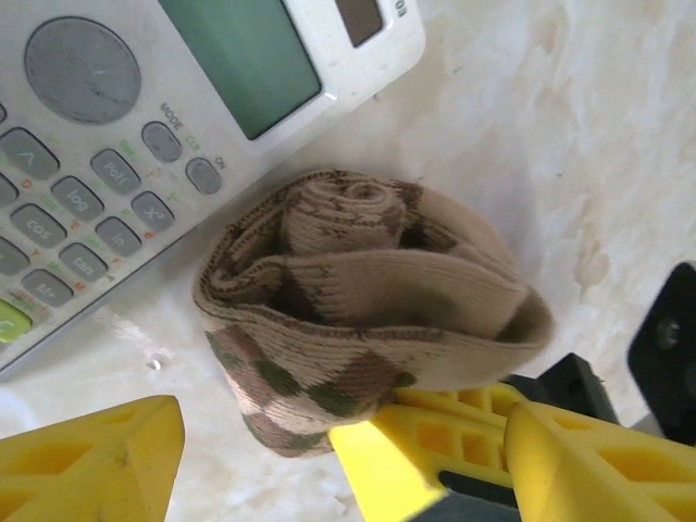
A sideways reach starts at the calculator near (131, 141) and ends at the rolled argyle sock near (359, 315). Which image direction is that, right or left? right
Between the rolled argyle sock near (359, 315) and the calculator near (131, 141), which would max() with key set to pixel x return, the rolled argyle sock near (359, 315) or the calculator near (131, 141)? the rolled argyle sock
